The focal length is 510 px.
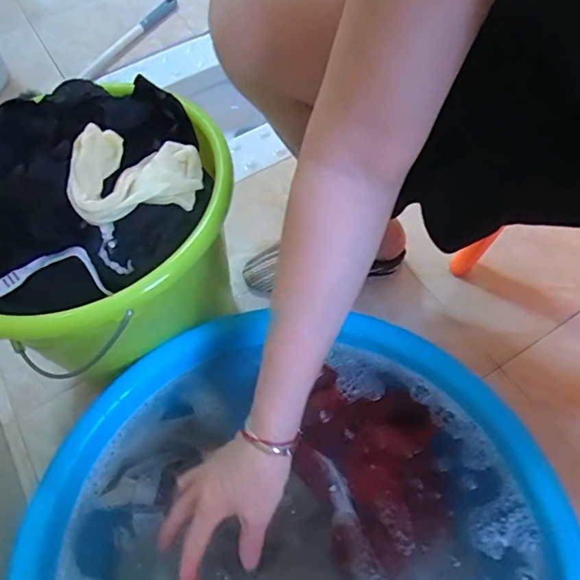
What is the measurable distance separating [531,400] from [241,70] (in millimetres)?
553

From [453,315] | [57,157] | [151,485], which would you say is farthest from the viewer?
[453,315]

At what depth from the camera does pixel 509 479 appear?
49.4cm

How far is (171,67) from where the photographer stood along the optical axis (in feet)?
3.582

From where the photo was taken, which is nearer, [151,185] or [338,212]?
[338,212]

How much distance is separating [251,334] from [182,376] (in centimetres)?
8.9

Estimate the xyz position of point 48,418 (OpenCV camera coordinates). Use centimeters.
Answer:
(-32.9, 17.5, 69.4)

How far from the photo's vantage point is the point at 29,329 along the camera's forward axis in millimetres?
434

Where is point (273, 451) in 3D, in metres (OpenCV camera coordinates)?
(-0.013, 0.128, 0.404)

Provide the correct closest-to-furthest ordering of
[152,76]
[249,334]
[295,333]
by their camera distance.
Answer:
1. [295,333]
2. [249,334]
3. [152,76]

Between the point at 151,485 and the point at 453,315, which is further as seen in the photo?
the point at 453,315

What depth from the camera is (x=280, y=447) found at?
0.405 meters

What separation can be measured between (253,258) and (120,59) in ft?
2.061

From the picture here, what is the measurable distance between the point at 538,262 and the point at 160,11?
960 mm

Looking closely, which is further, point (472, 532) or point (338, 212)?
point (472, 532)

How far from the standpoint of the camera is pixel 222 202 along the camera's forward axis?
1.577 ft

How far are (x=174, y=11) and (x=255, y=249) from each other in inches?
27.40

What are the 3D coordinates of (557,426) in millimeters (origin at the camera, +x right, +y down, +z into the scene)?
(349, 178, 663)

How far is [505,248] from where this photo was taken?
77.0 centimetres

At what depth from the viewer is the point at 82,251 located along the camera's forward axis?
1.555 feet

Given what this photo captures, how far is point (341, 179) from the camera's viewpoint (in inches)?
13.23

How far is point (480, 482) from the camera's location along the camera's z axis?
49.5 cm

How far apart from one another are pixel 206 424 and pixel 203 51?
2.842 feet
